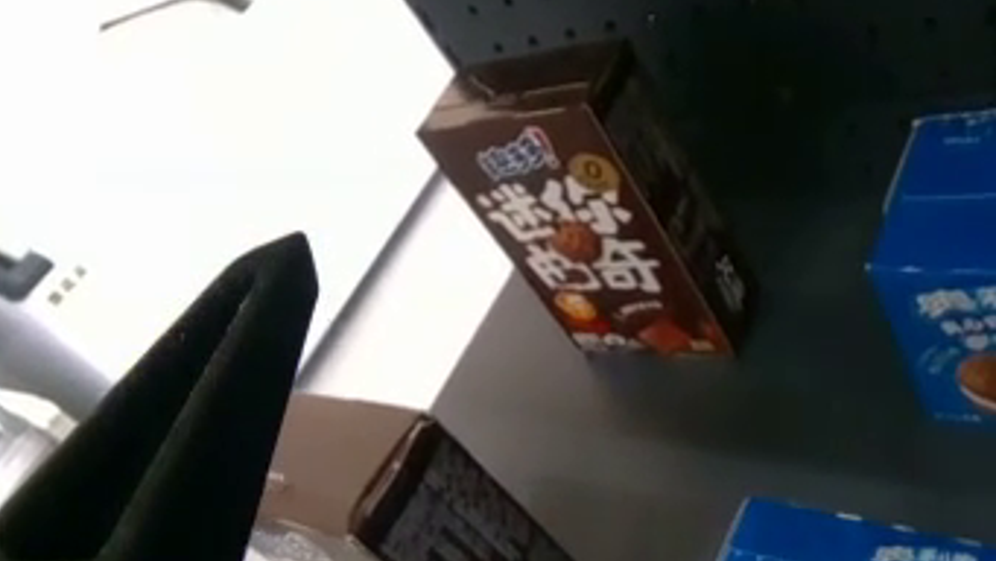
What's the distance to the brown carton @ column 547, row 144 from the camera position? Answer in centimeters.
36.8
Before I go further, how long is the brown carton @ column 547, row 144? Answer in centimeters.
15.1
